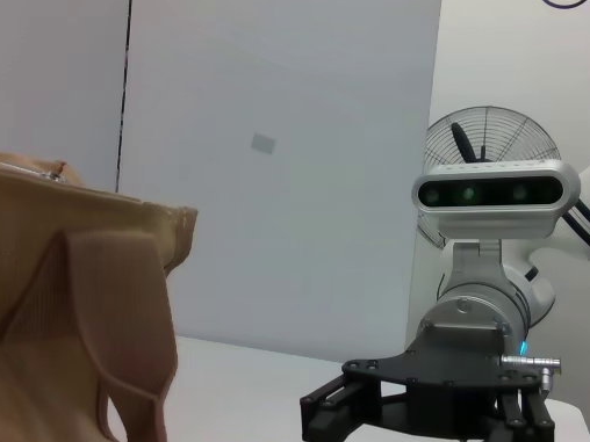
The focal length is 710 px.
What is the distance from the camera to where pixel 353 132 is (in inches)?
35.47

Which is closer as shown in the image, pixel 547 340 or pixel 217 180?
pixel 217 180

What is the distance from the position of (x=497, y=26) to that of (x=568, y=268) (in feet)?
2.375

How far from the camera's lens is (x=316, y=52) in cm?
90.8

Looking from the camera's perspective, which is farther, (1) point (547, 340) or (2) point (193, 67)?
(1) point (547, 340)

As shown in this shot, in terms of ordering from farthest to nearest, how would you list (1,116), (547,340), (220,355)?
1. (547,340)
2. (220,355)
3. (1,116)

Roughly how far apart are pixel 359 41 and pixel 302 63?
7.8 cm

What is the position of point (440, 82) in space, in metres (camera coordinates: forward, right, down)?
(2.089, 0.426, -0.405)

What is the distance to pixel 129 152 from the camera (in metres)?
0.987

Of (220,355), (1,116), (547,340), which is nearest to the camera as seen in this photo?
(1,116)

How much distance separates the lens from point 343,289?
0.919m

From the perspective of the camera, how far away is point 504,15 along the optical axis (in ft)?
6.664

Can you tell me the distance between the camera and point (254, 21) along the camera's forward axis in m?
0.928

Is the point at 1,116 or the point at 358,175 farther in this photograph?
the point at 358,175

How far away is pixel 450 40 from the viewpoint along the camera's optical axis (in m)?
2.068

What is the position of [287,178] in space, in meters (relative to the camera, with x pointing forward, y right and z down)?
(0.931, -0.010, -0.057)

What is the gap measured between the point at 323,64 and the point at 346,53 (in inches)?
1.27

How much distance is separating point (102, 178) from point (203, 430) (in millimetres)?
461

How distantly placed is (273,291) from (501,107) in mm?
1337

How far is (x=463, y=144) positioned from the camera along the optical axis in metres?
1.977

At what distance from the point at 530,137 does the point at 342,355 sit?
1338mm

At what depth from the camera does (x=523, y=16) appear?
6.634 ft

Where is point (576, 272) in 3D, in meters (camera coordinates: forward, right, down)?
(2.057, 0.806, 0.147)
